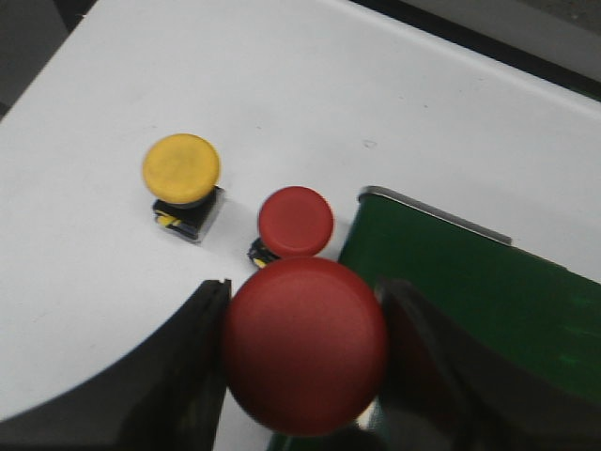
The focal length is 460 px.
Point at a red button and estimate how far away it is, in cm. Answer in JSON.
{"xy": [305, 342], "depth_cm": 10.2}
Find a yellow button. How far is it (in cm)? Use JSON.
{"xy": [180, 168], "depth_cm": 23.1}
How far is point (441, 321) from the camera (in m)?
0.097
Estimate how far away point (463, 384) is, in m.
0.073
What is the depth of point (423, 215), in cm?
24.1
